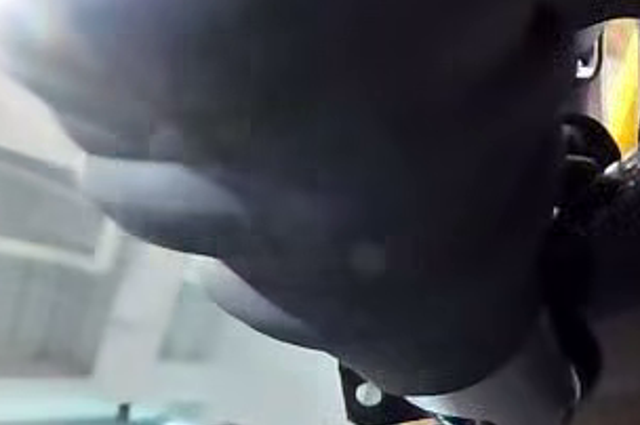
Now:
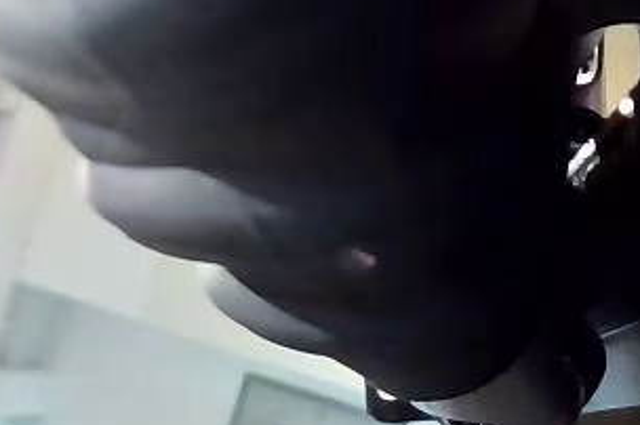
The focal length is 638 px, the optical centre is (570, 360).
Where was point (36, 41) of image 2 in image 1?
on the gripper
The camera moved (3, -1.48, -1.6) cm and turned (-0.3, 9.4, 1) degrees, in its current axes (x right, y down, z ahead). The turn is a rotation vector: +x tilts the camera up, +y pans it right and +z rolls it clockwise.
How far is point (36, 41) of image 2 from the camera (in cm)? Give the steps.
In image 1: it moves with the camera, so can't triangulate
Depth ≈ 3.7 cm
